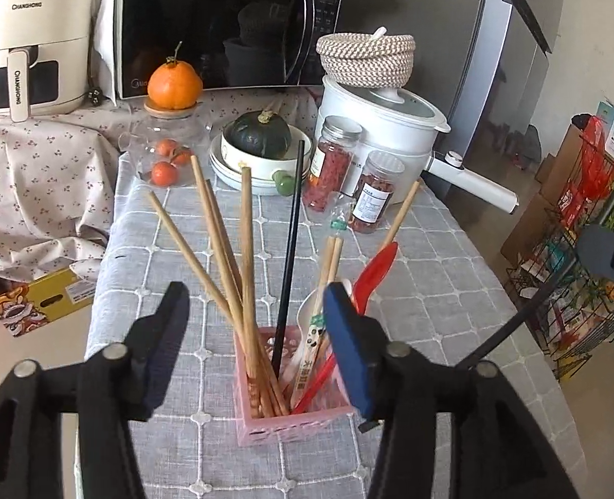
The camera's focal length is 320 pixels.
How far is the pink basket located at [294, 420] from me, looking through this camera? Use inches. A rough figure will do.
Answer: ~7 inches
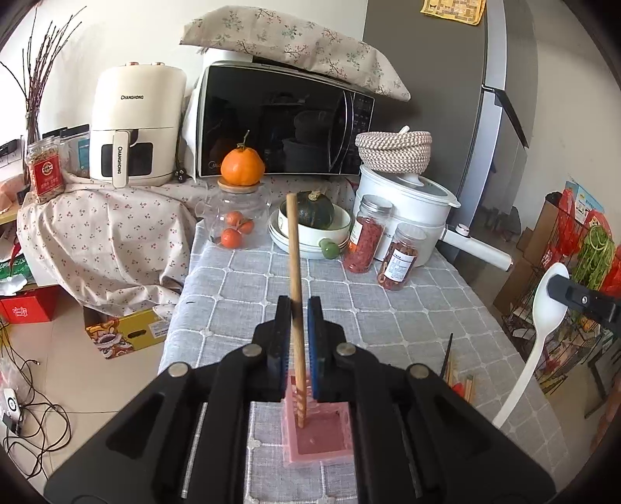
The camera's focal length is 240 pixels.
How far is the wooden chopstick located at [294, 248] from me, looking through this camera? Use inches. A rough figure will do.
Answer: ~5 inches
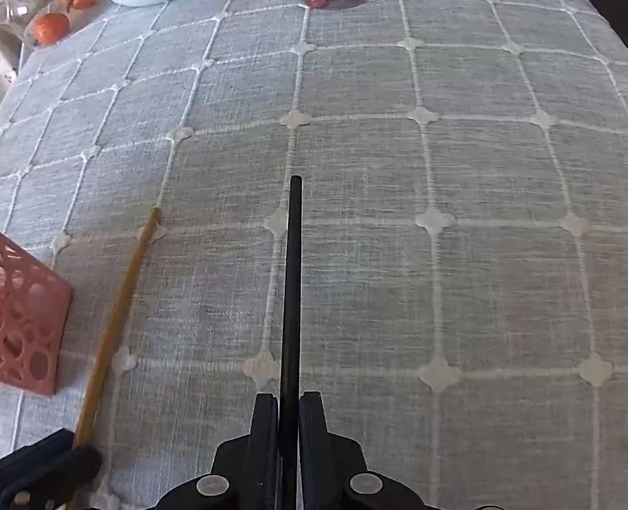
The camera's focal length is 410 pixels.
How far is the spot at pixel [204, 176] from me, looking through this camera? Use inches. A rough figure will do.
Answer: ~9 inches
